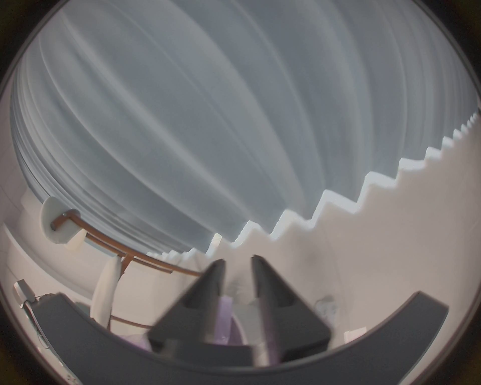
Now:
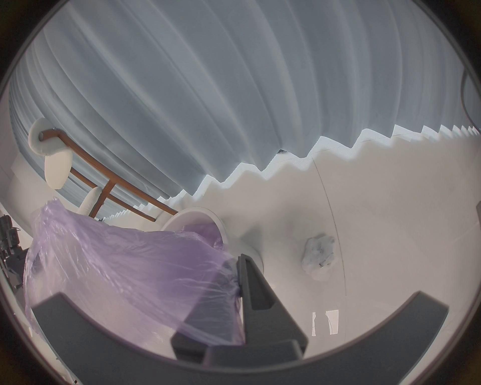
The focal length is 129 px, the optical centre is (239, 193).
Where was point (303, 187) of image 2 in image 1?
[309, 249]
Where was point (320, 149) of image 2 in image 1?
[324, 203]
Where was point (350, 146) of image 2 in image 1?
[355, 200]
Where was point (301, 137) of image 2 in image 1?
[305, 202]
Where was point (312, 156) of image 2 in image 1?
[317, 215]
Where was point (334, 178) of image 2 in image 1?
[339, 238]
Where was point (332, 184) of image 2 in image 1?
[337, 246]
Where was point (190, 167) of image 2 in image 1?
[199, 229]
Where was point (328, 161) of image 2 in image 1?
[333, 218]
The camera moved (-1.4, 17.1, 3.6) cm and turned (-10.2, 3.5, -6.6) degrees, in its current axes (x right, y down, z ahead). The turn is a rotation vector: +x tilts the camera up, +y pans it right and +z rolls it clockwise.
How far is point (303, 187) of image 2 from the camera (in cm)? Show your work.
In image 1: (309, 249)
Lens distortion: too large to triangulate
Depth ≈ 41.2 cm
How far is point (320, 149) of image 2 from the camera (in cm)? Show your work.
In image 1: (324, 203)
Lens distortion: too large to triangulate
Depth ≈ 44.6 cm
